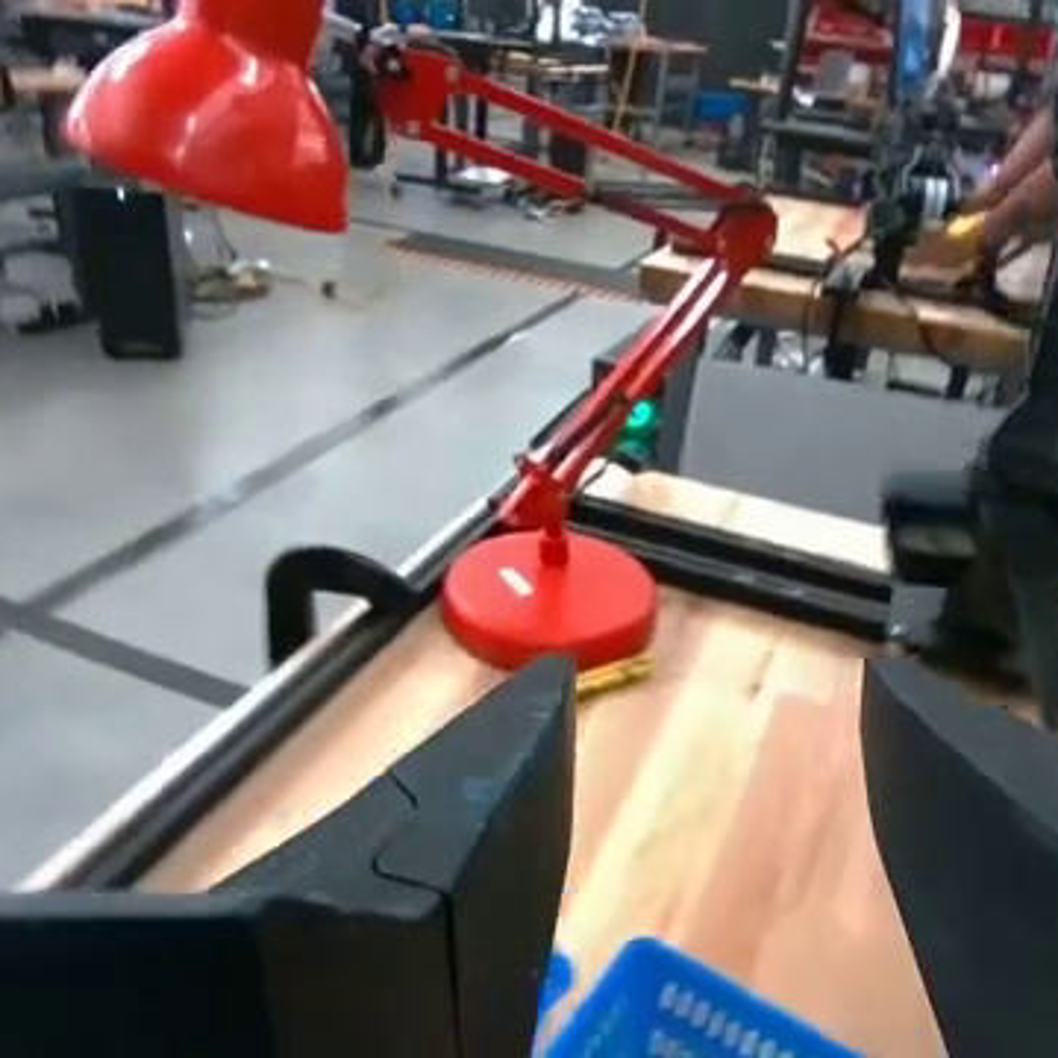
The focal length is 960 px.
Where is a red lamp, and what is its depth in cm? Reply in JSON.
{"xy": [198, 113], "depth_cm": 39.3}
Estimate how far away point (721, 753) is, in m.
0.560
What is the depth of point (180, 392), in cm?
315.3
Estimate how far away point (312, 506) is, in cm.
256.9
